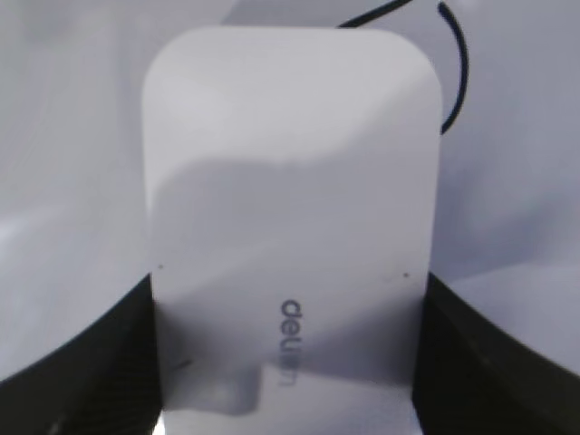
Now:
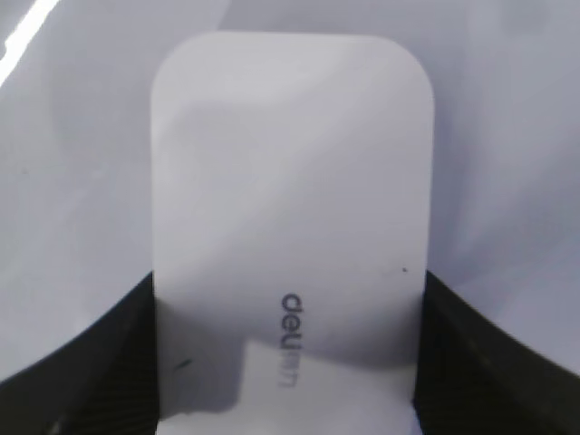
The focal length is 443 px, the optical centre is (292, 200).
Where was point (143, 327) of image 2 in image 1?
on the gripper
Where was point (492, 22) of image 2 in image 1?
out of view
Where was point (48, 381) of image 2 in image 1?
on the gripper
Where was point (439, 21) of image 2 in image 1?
out of view
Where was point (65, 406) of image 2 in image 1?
on the gripper
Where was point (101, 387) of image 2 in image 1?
on the gripper
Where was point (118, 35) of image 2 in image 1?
out of view
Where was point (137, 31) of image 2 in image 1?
out of view
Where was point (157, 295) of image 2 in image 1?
on the gripper
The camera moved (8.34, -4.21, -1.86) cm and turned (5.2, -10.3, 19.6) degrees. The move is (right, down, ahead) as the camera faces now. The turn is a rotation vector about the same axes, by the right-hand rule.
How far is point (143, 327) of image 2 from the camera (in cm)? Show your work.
In image 1: it moves with the camera, so can't triangulate
Depth by eye ≈ 8.8 cm
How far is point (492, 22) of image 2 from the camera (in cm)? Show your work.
In image 1: out of view, so can't triangulate
Depth by eye ≈ 12.0 cm
